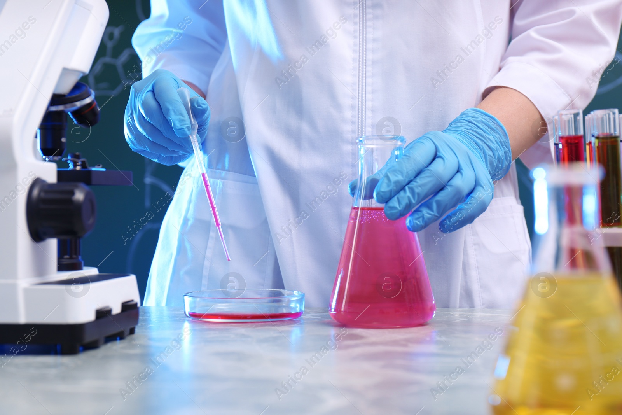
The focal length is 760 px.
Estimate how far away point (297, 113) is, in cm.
75.6
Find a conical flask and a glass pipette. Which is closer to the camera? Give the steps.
Conical flask: at (379, 255), depth ≈ 54.2 cm
Glass pipette: at (200, 163), depth ≈ 66.2 cm
Compare the depths: 54.2 < 66.2
Closer to the camera: conical flask
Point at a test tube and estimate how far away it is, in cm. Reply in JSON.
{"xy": [570, 136], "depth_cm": 60.1}
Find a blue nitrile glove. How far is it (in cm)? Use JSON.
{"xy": [445, 173], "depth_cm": 62.1}
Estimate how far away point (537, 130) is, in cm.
74.7
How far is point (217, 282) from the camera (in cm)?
77.4
